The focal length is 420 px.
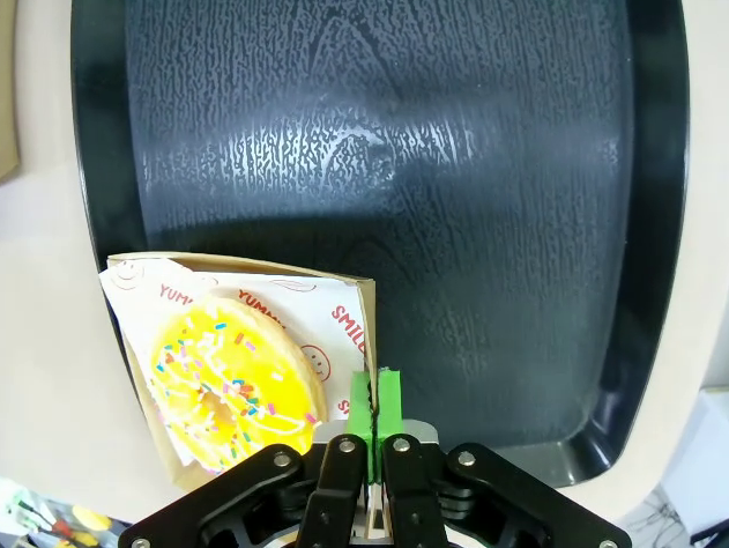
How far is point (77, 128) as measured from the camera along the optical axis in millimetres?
156

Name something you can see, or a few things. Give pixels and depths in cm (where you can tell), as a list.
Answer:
- box wall (369, 310)
- yellow donut (233, 384): 14.9 cm
- black tray (378, 148): 17.9 cm

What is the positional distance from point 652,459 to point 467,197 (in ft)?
0.846

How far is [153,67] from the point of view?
0.169 metres

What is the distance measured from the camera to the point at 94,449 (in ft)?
0.868

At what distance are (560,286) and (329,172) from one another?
0.416 ft

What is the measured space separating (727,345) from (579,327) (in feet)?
5.154

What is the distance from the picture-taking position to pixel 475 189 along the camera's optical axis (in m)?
0.183

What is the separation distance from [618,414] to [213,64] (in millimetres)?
286

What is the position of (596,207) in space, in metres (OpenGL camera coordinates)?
(0.114, 0.033, -0.182)

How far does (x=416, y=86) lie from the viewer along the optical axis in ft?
0.554

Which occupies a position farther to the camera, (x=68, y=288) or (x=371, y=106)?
(x=68, y=288)

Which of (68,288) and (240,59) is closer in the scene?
(240,59)

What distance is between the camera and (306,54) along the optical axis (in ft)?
0.546

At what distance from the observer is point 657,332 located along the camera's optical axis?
0.177 meters

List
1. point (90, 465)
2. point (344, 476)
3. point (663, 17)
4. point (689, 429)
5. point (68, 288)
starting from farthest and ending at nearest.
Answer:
point (689, 429), point (90, 465), point (68, 288), point (663, 17), point (344, 476)

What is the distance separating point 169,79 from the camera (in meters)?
0.171

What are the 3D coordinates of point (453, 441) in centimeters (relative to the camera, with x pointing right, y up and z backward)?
(5.3, -10.0, -23.3)
